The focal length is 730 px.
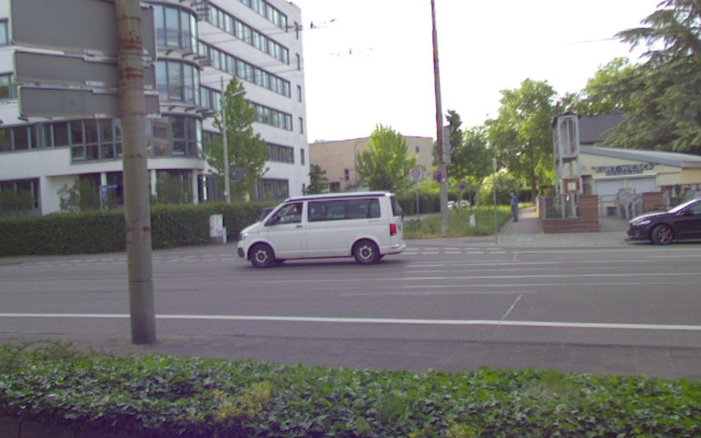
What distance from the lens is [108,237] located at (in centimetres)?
3134

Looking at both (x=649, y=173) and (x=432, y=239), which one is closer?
(x=432, y=239)

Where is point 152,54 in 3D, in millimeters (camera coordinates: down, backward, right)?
(-2147, -9609, -2674)

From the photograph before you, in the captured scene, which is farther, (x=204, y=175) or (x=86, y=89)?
(x=204, y=175)

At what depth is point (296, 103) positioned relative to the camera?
72.0 metres

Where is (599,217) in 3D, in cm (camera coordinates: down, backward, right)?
(-7, -2892, 944)

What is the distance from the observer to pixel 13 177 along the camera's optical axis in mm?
41664

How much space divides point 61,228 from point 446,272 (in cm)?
2082

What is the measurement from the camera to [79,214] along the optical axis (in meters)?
32.4

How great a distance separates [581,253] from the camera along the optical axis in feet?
70.9

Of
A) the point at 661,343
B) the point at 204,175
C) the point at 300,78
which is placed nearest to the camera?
the point at 661,343

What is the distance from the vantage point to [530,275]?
15.8 m

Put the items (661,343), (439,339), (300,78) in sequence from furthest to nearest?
(300,78)
(439,339)
(661,343)

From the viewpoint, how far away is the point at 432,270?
18143mm

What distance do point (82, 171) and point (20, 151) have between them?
7.39 meters

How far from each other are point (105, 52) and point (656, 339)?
7528 millimetres

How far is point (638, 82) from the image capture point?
253 ft

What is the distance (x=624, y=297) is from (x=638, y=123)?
231 ft

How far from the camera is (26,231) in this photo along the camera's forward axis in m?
32.1

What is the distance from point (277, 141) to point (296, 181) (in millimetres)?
6067

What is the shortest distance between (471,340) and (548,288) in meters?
4.69

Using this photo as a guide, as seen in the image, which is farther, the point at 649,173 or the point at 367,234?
the point at 649,173

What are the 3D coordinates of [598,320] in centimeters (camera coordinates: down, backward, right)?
(135, -1036, 337)
